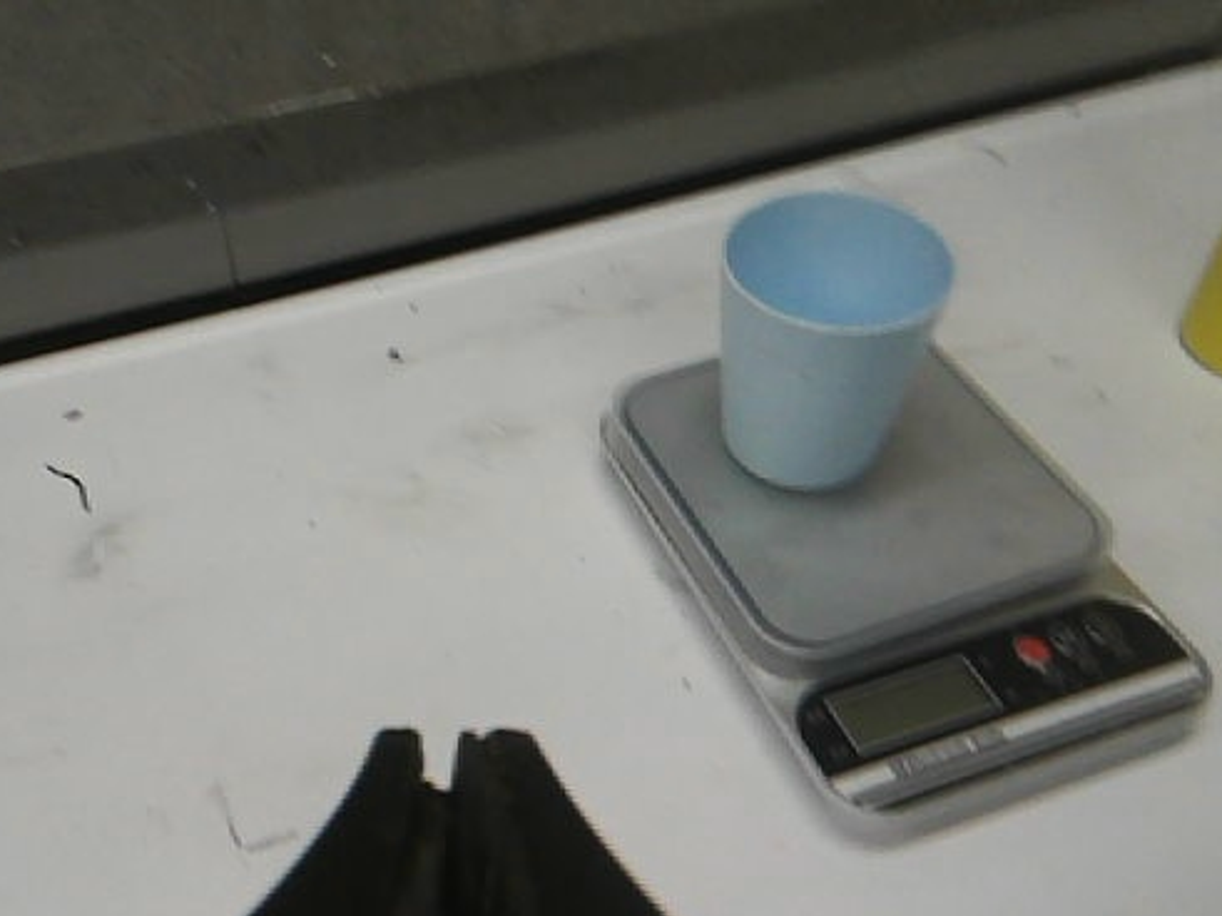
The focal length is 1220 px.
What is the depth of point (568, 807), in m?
0.104
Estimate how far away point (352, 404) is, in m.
0.547
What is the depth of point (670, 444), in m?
0.471
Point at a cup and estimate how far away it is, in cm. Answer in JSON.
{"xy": [830, 337], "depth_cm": 38.3}
